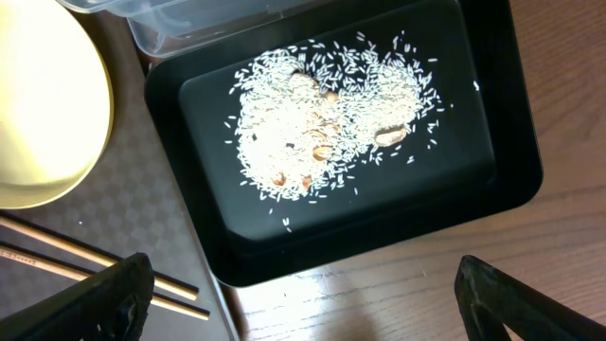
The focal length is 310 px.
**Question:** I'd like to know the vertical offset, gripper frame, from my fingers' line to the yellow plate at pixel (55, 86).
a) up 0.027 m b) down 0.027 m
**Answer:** a

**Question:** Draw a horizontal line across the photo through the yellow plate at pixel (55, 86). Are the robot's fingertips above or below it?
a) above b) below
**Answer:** b

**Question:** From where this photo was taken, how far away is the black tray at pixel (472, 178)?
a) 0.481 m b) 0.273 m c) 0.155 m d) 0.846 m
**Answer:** b

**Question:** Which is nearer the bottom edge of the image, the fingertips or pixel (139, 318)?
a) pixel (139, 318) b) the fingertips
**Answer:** a

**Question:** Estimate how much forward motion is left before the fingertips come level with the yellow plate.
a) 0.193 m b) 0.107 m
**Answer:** a

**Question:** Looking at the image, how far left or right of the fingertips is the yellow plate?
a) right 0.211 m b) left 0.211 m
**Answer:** b

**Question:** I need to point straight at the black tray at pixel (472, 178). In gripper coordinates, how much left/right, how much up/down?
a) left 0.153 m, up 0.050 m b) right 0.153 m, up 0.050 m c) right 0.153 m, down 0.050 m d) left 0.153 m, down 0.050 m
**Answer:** c

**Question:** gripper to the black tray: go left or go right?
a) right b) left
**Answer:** a

